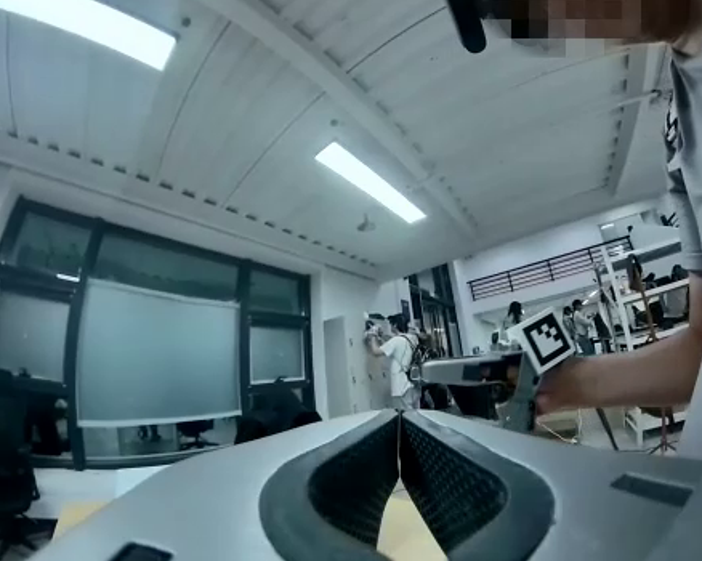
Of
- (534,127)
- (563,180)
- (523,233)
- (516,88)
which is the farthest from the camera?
(523,233)

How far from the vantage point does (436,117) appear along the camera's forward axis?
167.1cm

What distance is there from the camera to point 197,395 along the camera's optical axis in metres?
2.20

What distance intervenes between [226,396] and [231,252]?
5.450 feet

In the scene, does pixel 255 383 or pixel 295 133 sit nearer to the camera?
pixel 295 133

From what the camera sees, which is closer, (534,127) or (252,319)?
(534,127)

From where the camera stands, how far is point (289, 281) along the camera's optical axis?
3386 mm

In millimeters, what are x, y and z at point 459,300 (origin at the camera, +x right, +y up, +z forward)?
(1953, -358, 4090)

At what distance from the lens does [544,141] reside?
1.68 meters

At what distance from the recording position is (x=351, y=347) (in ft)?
9.69

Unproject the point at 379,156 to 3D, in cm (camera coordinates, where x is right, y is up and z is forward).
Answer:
(23.0, 116.2, 212.9)

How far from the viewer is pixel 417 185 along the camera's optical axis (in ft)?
8.16

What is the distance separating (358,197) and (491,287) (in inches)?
120.16

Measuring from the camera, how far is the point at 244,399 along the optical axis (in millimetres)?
2486

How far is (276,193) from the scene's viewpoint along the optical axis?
8.677ft

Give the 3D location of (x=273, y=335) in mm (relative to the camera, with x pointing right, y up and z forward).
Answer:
(-972, -672, 2965)

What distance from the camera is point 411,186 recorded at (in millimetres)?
2529

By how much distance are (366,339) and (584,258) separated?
3916 millimetres

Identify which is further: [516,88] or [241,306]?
[241,306]

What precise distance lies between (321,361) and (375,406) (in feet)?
3.06

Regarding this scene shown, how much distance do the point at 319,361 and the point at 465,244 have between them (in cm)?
271.5

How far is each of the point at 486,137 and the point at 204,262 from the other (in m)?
3.16

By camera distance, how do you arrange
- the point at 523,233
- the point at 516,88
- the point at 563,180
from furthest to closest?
the point at 523,233
the point at 563,180
the point at 516,88
